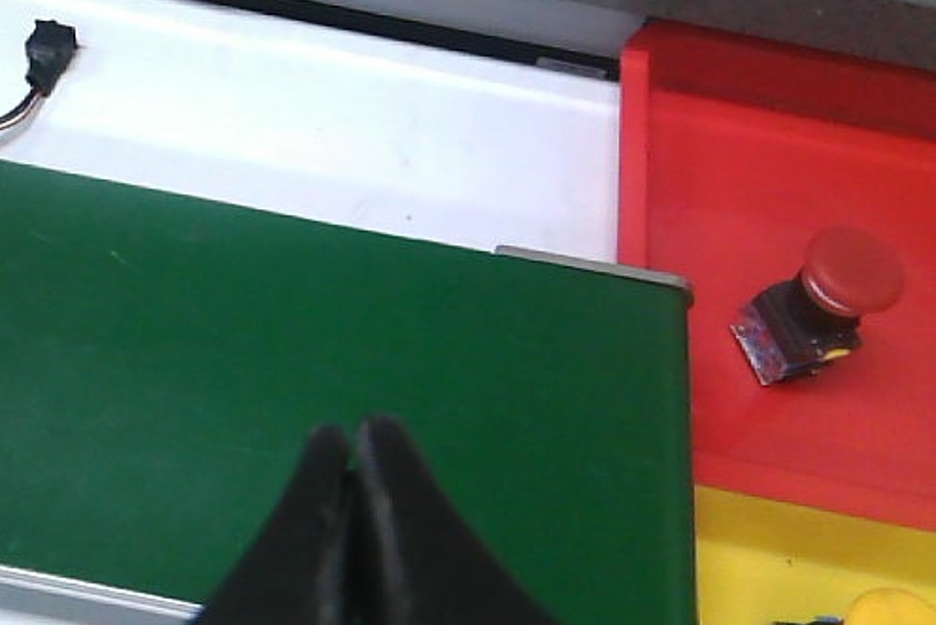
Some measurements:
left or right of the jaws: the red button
Going by the photo, right.
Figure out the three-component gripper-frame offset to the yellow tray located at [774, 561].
Go 16.8 cm right, 18.2 cm down and 21.2 cm forward.
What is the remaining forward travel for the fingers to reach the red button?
Roughly 24.2 cm.
